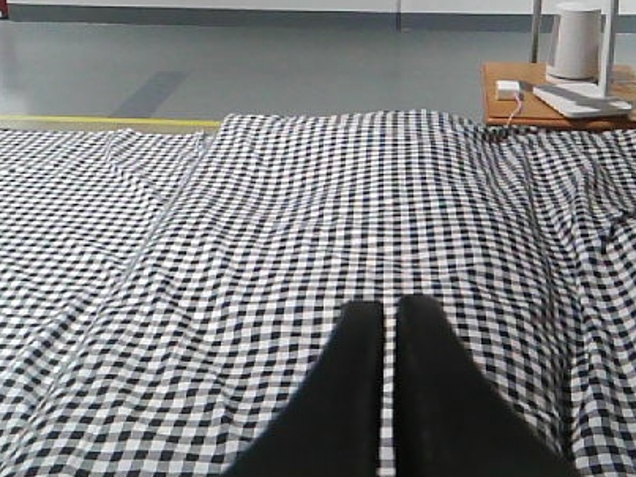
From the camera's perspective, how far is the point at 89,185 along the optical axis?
1388 mm

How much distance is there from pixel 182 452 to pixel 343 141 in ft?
2.39

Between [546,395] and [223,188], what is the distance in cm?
67.8

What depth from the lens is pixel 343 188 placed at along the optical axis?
1.16 m

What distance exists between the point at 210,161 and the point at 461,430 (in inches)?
52.80

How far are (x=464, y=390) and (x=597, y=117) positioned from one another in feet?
5.50

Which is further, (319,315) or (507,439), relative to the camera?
(319,315)

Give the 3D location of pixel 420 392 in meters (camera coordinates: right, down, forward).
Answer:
(0.013, 0.019, 0.099)

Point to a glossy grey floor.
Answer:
[201, 67]

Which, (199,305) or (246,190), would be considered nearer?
(199,305)

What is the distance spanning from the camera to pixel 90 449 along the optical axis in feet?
2.26

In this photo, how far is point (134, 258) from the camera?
105.3cm

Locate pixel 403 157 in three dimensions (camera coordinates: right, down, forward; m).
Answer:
(0.135, -0.127, 1.213)

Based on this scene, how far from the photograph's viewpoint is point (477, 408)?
3.74 inches

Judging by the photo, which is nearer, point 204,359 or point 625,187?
point 204,359

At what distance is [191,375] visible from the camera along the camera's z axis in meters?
0.78

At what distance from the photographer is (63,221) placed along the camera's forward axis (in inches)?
49.68

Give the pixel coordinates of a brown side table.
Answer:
(515,111)

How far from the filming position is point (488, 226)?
993mm
